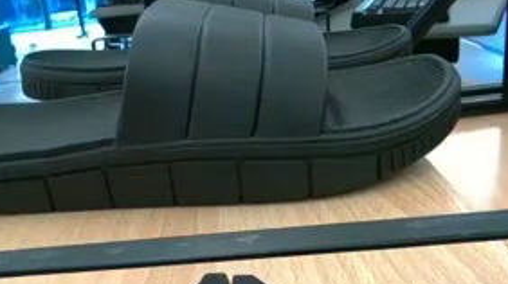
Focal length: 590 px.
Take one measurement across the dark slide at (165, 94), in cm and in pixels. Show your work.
True size ≈ 7.2 cm
Edge pixels: (161, 1), (170, 204)
Size in pixels = √((170 - 161)² + (204 - 1)²) = 203 px
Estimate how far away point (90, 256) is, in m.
0.126
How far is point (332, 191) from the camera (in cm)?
19.3
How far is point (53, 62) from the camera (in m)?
0.327
